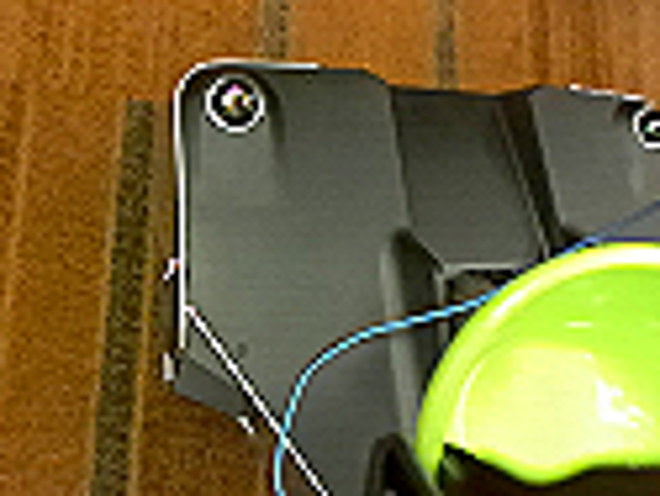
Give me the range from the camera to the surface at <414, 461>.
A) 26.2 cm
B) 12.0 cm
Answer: B)
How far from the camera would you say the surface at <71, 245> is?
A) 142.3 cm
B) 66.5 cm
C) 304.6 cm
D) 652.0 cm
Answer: B)
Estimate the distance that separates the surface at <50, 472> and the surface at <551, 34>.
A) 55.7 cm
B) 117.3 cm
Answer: B)
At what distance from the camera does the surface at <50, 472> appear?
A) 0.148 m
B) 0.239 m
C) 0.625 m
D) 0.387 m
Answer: C)
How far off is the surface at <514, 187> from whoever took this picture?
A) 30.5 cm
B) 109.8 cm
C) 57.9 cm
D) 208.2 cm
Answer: C)
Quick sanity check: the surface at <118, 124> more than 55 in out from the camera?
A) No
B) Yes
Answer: A)
